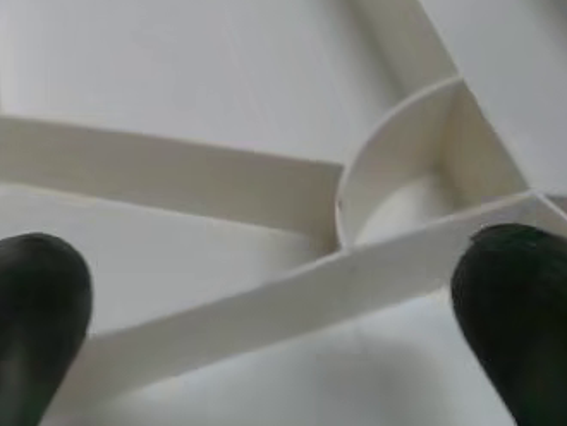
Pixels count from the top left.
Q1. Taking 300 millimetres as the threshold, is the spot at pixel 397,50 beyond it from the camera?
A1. No.

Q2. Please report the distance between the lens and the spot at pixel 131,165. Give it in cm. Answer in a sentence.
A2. The spot at pixel 131,165 lies at roughly 14.4 centimetres from the camera.

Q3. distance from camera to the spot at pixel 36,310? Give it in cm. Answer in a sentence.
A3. In camera coordinates, the spot at pixel 36,310 has a depth of 7.8 centimetres.

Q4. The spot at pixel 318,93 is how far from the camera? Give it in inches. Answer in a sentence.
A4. In this image, the depth of the spot at pixel 318,93 is roughly 6.2 inches.

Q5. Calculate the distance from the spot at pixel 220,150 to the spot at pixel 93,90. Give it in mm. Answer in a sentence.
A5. Measured point to point, the spot at pixel 220,150 and the spot at pixel 93,90 are 50 millimetres apart.

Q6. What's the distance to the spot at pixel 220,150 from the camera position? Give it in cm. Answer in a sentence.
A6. Relative to the camera, the spot at pixel 220,150 sits at a depth of 13.7 centimetres.

